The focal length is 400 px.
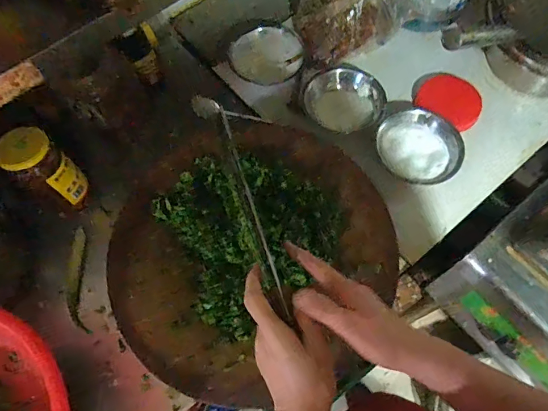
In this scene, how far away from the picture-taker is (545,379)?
735 millimetres

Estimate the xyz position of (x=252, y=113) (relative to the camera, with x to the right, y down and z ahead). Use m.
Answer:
(-0.046, -0.195, 0.858)

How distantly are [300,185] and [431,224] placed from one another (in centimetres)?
28.3

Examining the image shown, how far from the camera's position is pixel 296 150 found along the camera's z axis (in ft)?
2.35

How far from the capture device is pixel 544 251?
2.307 feet

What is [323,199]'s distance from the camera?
66.1 cm

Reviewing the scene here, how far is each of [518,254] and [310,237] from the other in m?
0.36

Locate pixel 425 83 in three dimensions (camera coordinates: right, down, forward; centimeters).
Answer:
(31.9, -25.7, 85.1)

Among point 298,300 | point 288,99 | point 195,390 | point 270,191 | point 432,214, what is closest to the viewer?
point 298,300

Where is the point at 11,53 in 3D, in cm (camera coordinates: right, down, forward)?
(-41.7, -24.1, 64.2)

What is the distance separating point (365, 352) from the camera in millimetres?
376

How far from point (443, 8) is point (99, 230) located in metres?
0.84

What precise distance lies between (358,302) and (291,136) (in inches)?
16.88

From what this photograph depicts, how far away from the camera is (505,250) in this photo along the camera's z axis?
68.0 cm

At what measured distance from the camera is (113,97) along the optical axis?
77.7 centimetres

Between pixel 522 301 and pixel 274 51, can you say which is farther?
pixel 274 51

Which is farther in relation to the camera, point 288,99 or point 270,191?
point 288,99

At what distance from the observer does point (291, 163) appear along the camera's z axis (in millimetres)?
696

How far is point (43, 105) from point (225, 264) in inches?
17.00

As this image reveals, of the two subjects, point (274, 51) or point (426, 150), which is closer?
point (426, 150)

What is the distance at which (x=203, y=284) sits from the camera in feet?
2.04

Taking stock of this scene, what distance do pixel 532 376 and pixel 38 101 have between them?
103.3cm

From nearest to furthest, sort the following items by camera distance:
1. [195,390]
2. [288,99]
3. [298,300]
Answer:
[298,300]
[195,390]
[288,99]
